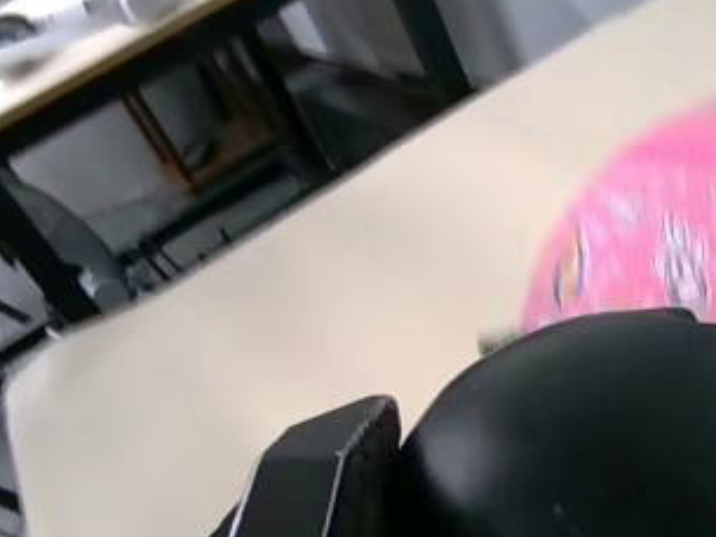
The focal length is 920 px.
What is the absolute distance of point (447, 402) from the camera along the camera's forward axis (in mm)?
90

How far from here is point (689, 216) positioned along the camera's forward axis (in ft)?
0.758

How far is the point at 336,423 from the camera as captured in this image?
0.087 m

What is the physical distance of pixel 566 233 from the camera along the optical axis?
277 mm

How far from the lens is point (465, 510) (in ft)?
0.254

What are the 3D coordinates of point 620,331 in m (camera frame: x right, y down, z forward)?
(0.026, 0.006, 0.089)

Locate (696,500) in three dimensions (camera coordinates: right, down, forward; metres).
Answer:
(0.028, 0.019, 0.071)

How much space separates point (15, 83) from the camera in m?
1.508

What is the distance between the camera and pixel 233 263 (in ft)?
2.409

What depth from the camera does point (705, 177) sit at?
23.3 centimetres

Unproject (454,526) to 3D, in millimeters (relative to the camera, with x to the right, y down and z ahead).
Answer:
(8, 22, 77)

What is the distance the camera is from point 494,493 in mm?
77
